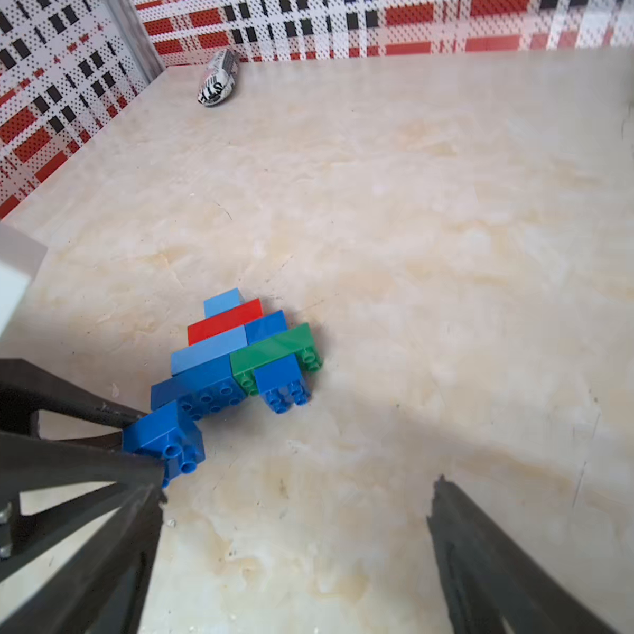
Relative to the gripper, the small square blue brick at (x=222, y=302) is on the left.
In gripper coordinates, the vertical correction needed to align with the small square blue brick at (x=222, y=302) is 4.1 centimeters down.
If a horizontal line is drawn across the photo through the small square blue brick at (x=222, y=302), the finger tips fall below it.
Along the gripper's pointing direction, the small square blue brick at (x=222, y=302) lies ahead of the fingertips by 21.2 centimeters.
